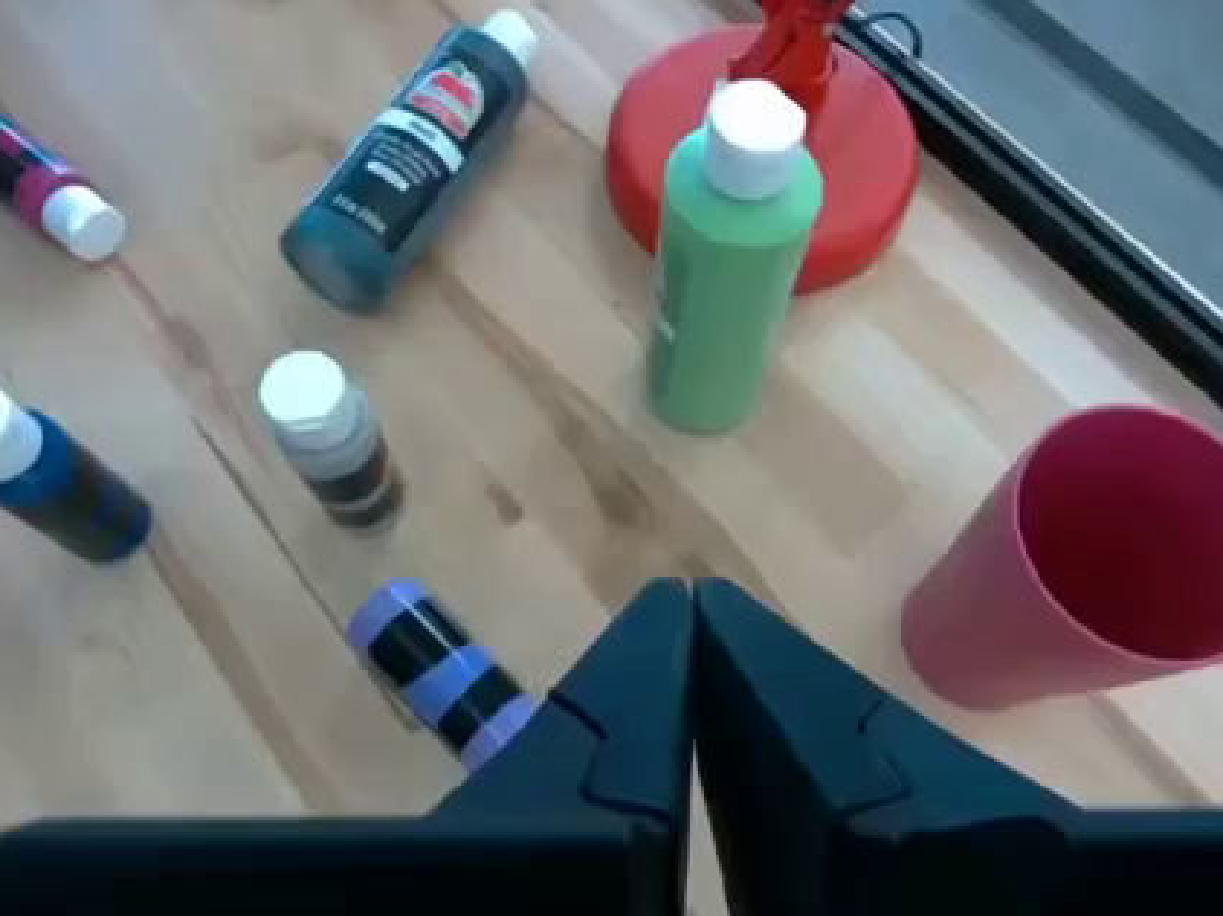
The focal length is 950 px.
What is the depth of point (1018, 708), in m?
0.360
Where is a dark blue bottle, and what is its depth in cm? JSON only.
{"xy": [33, 471], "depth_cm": 30.9}
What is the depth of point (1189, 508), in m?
0.269
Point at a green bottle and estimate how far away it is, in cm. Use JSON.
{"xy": [743, 186], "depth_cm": 27.5}
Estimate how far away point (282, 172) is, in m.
0.454
